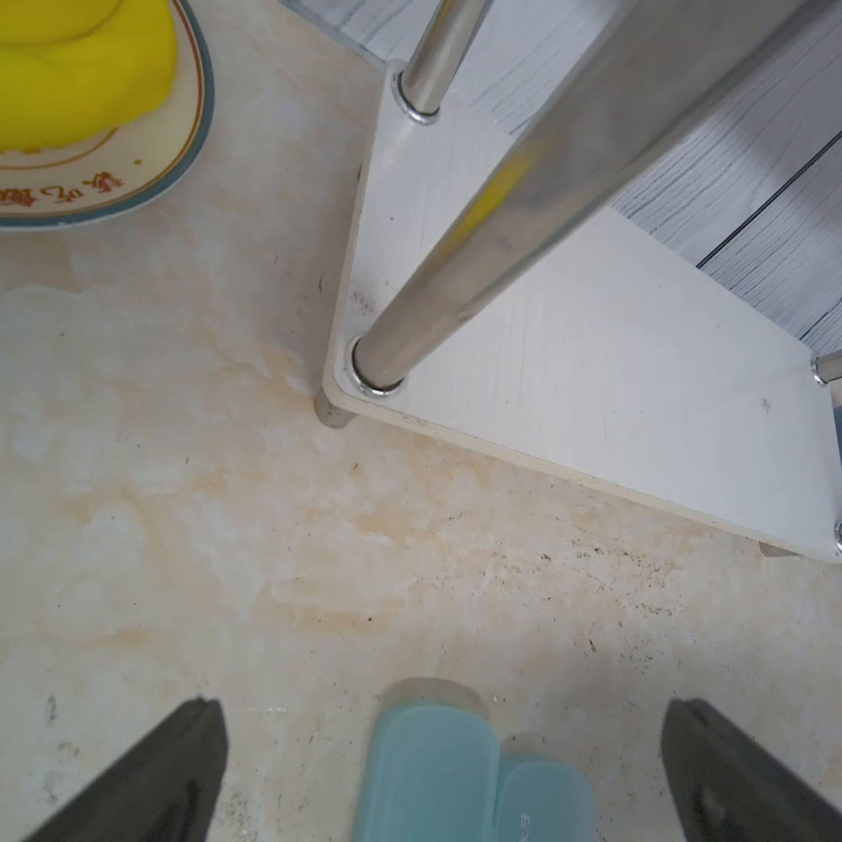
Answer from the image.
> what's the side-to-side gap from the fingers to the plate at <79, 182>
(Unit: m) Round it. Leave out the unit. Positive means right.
-0.16
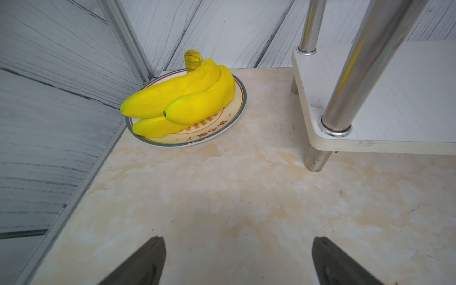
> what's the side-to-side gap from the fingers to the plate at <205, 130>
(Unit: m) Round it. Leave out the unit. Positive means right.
-0.04
